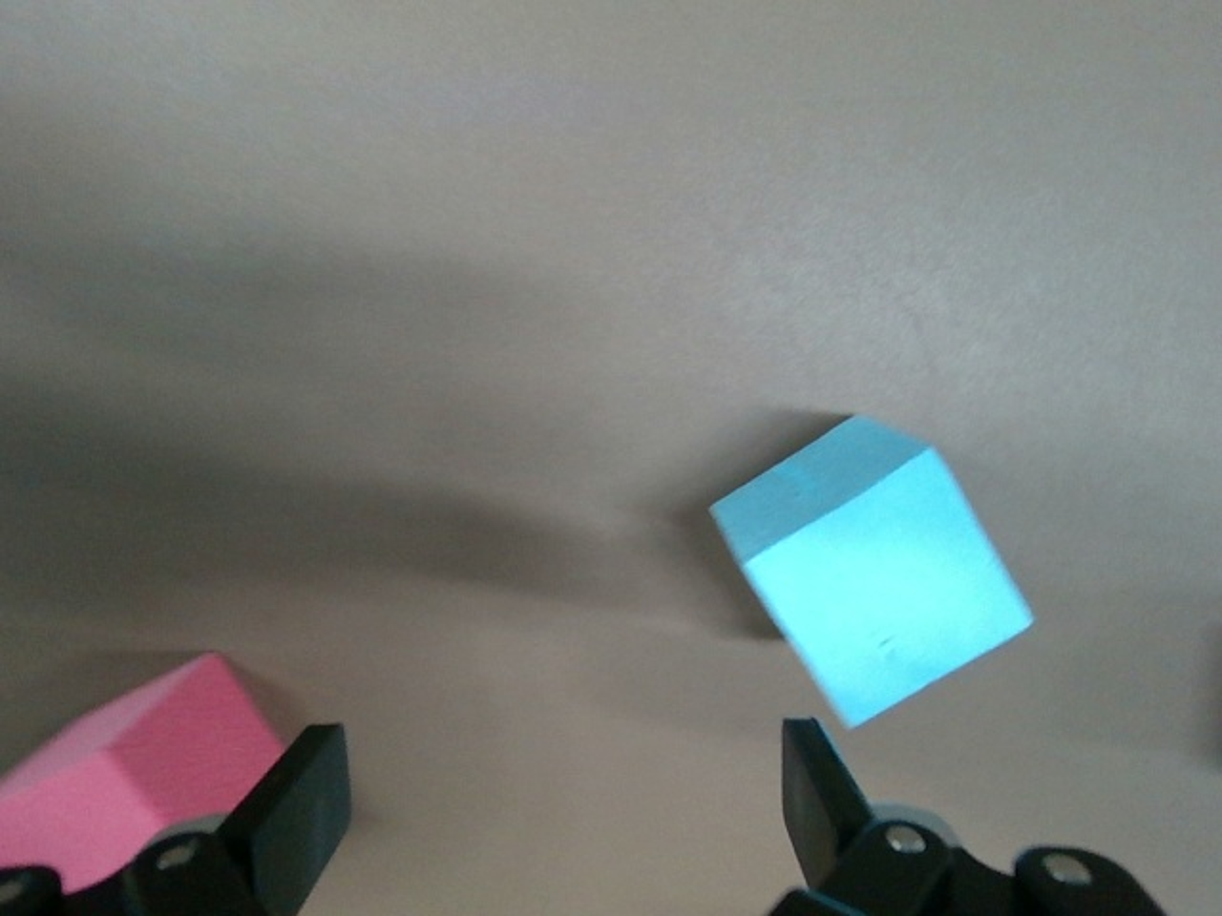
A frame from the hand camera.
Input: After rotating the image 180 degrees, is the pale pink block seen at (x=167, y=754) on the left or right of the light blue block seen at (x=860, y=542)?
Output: right
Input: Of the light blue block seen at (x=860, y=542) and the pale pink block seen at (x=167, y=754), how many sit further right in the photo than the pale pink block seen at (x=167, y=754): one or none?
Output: one
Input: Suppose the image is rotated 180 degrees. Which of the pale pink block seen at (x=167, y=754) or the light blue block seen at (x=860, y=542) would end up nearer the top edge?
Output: the pale pink block
